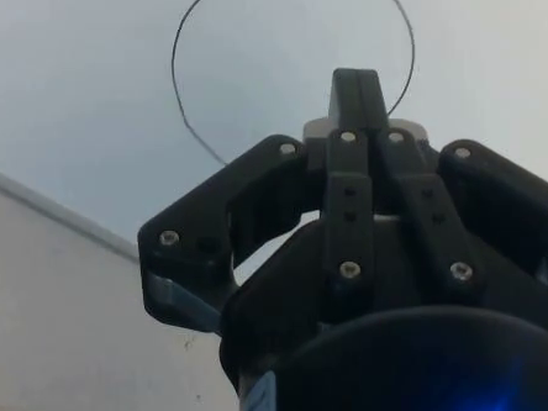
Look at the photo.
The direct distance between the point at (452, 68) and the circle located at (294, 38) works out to 9 cm.
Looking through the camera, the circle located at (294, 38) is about 43 cm away.
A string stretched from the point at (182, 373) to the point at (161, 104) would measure 29 cm.
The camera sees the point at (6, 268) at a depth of 58 cm.
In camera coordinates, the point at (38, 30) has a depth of 44 cm.
